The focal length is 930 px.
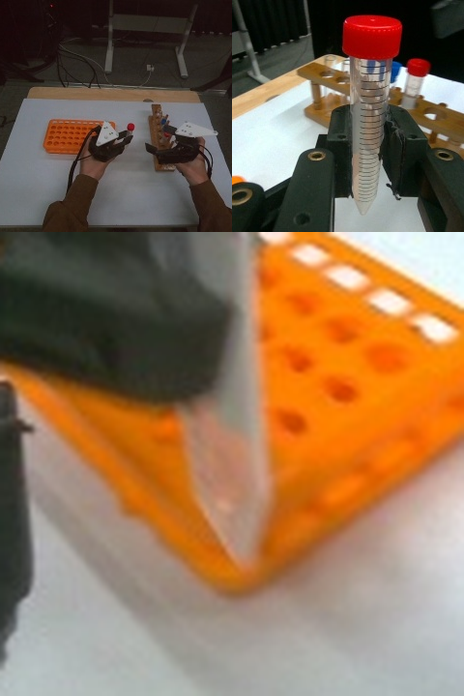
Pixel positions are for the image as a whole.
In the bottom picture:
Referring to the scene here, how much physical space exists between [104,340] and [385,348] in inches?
6.85

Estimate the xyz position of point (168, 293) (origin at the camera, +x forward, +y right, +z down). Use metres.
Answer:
(0.147, -0.010, -0.027)

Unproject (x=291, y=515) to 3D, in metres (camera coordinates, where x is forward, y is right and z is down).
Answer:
(0.294, 0.020, 0.016)

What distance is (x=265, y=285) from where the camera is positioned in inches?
13.80

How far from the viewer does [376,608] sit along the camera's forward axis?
11.54 inches

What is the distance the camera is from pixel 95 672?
0.971 ft

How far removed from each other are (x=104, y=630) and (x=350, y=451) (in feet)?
0.317

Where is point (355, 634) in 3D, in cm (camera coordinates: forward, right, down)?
(28.8, 3.9, 5.2)

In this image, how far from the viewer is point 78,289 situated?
0.474 feet

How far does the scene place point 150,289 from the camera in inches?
5.84

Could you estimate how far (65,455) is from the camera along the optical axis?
14.36 inches

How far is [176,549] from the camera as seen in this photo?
29.8cm

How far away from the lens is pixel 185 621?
0.994ft

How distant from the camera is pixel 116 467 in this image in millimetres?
318
